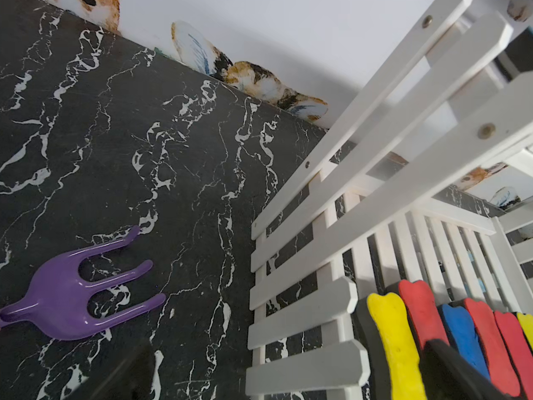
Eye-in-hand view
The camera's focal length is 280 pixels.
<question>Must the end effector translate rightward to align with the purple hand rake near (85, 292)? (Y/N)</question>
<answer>N.</answer>
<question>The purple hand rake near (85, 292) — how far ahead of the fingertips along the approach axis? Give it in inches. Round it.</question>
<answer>The purple hand rake near (85, 292) lies ahead of the gripper tips, along the gripper axis, by 5 in.</answer>
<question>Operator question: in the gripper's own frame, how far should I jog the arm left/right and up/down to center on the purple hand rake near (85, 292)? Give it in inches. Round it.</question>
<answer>To center the purple hand rake near (85, 292) on the tool axis, the gripper moves 7 in to the left and 4 in down.</answer>
